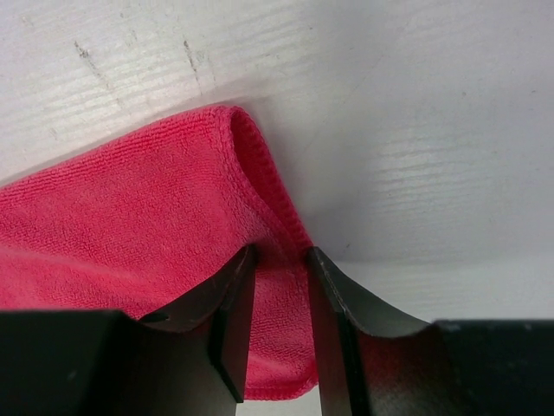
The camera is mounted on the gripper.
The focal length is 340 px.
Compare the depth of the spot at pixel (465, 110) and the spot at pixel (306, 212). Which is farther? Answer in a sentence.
Of the spot at pixel (465, 110) and the spot at pixel (306, 212), the more remote from the camera is the spot at pixel (306, 212).

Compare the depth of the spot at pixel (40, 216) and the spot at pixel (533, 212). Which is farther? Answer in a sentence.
Of the spot at pixel (40, 216) and the spot at pixel (533, 212), the more remote from the camera is the spot at pixel (40, 216).

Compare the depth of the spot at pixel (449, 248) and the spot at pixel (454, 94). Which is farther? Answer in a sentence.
Of the spot at pixel (449, 248) and the spot at pixel (454, 94), the more remote from the camera is the spot at pixel (449, 248).

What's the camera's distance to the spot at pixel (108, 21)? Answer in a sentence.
The range from the camera to the spot at pixel (108, 21) is 12.1 cm.

